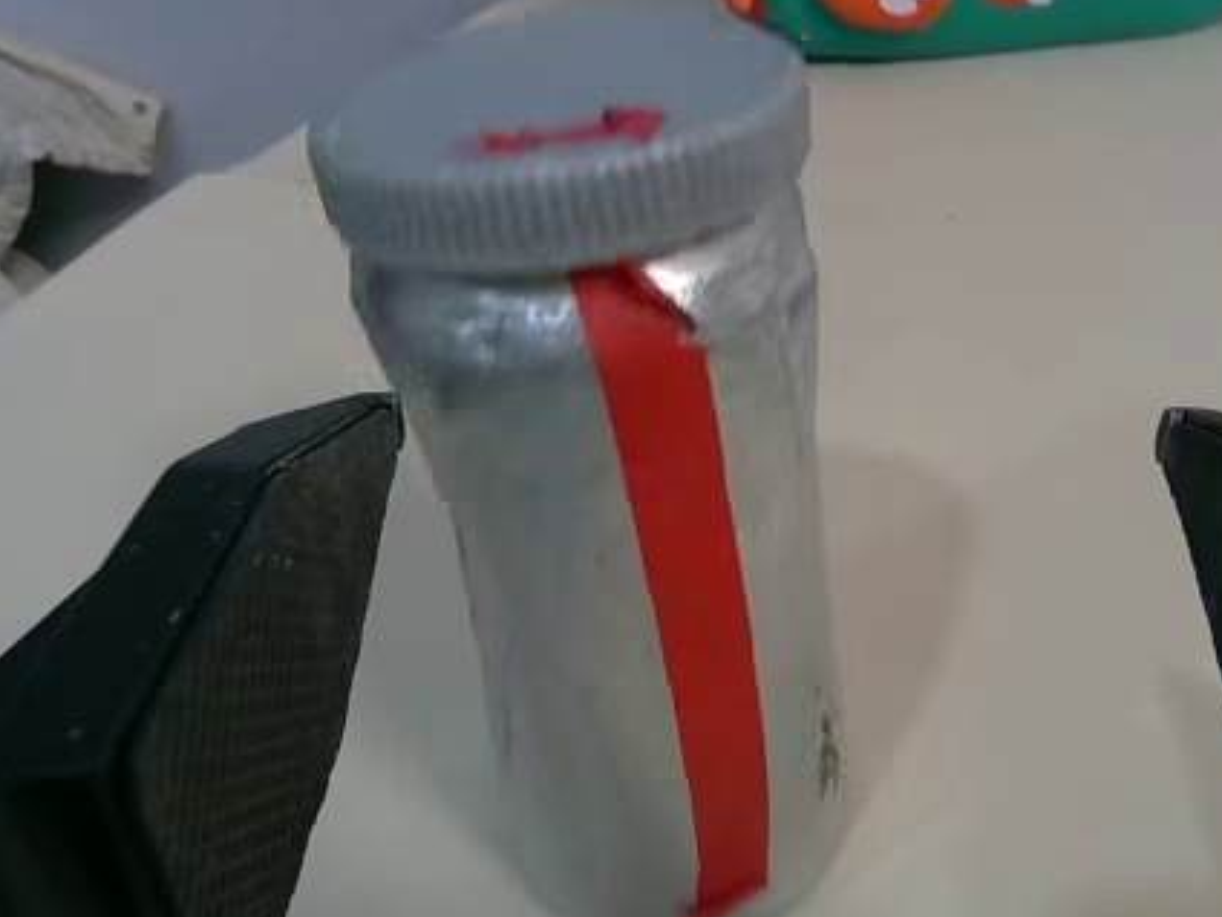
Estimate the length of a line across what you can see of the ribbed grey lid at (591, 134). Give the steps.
Real size: about 4.6 cm
Endpoints: (318, 182), (807, 98)
Apparent size = sqrt((807 - 318)^2 + (182 - 98)^2) = 496 px
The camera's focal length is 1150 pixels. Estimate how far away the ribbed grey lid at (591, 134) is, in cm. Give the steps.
Distance = focal length * real size / apparent size = 1150 * 4.6 / 496 = 10.7 cm
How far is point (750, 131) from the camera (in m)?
0.100
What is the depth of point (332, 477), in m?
0.089
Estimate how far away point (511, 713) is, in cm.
12.6
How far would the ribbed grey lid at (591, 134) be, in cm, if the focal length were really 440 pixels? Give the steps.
Distance = focal length * real size / apparent size = 440 * 4.6 / 496 = 4.1 cm
